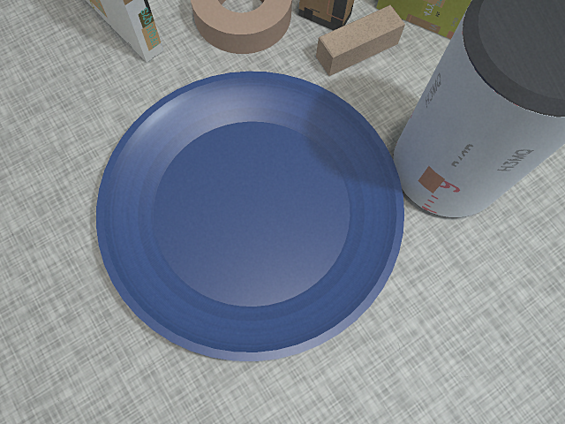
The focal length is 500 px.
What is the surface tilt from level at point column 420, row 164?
90 deg
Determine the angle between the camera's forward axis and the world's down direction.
19 deg
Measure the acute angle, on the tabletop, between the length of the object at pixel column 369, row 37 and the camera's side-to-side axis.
29 deg
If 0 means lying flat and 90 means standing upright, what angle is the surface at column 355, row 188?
20 deg
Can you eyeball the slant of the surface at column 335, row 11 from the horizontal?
90 deg
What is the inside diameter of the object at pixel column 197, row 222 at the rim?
6.3 in
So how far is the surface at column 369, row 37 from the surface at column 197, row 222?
6.1 in
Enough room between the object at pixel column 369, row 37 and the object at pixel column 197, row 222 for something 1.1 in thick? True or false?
false
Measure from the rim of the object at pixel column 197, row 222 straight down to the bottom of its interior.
0.4 in
